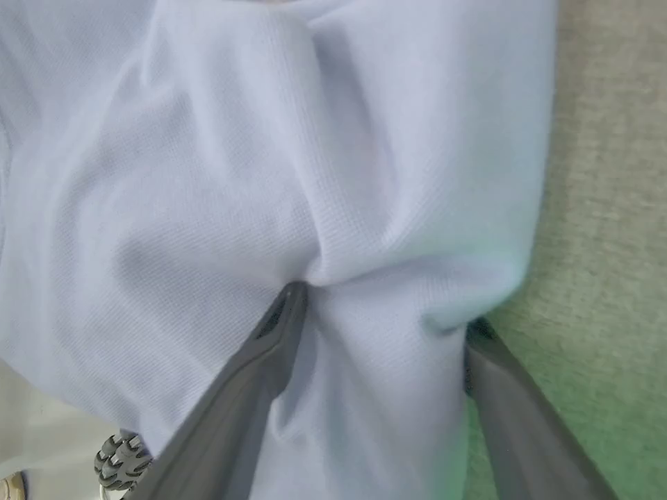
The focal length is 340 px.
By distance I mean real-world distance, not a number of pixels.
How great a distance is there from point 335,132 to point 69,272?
111 millimetres

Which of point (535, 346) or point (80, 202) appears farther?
point (80, 202)

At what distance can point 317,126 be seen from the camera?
0.255ft

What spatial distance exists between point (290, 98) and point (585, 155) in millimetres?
69

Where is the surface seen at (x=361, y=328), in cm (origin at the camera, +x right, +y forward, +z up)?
(0.7, 8.4, -1.9)

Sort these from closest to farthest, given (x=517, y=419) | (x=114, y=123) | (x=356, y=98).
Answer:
1. (x=517, y=419)
2. (x=356, y=98)
3. (x=114, y=123)

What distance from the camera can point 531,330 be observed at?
0.080 m

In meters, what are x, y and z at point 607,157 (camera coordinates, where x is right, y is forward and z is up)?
(0.061, 0.069, 0.021)

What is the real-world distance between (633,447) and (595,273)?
0.042 meters

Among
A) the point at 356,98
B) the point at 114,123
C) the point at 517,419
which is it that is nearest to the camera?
the point at 517,419

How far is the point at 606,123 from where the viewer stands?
68 millimetres

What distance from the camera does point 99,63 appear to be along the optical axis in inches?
4.93

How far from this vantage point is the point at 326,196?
0.076 metres

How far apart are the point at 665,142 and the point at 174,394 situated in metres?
0.152

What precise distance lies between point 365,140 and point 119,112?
86mm

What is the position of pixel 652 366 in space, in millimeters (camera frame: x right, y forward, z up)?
(71, 67, -26)

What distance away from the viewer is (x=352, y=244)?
0.075 meters

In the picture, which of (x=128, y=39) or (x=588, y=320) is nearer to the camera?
(x=588, y=320)

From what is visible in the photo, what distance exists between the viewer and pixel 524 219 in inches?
2.83

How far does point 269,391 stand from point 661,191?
9.5 centimetres

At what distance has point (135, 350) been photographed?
0.119 meters

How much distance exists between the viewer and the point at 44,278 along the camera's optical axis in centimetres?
13.5

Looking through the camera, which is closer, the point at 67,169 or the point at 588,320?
the point at 588,320
